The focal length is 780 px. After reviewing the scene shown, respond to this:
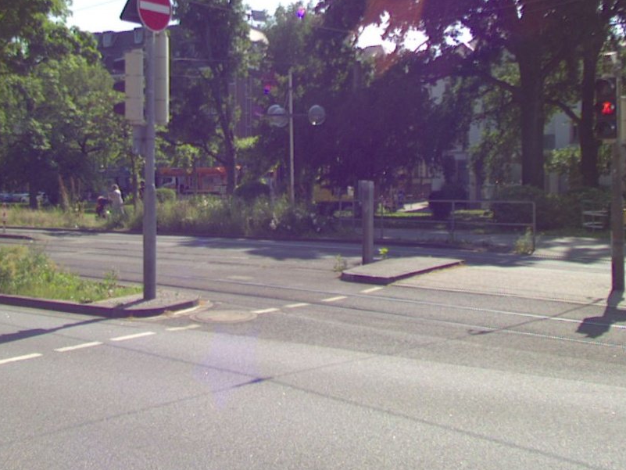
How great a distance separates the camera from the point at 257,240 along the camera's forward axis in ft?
72.5

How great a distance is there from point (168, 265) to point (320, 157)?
15028 millimetres

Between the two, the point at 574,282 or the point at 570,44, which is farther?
the point at 570,44

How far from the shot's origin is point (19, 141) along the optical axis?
209ft

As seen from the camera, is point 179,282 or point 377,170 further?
point 377,170

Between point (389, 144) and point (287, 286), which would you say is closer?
point (287, 286)

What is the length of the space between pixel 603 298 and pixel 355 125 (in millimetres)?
20226

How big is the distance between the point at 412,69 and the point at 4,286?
30.3m

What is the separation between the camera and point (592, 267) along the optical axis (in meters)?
14.6

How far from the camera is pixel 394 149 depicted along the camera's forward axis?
96.0 ft

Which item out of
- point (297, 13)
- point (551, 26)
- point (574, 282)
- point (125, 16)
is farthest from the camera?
point (297, 13)

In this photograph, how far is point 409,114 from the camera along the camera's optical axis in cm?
2910

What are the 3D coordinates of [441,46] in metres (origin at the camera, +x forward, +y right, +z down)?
(42.77, 6.94, -9.99)

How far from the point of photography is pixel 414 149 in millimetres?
29238

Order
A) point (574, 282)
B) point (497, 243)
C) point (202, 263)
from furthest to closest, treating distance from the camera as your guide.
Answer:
1. point (497, 243)
2. point (202, 263)
3. point (574, 282)

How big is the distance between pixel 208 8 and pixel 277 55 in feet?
31.2

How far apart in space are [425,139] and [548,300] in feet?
67.0

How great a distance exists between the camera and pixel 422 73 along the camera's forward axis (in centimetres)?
3717

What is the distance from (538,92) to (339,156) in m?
11.5

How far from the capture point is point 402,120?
28457 millimetres

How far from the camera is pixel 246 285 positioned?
11881mm

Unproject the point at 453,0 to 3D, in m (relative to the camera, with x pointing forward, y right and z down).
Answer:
(28.33, 5.04, -8.23)

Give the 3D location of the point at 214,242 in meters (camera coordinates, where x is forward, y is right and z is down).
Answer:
(21.09, -2.70, 0.18)
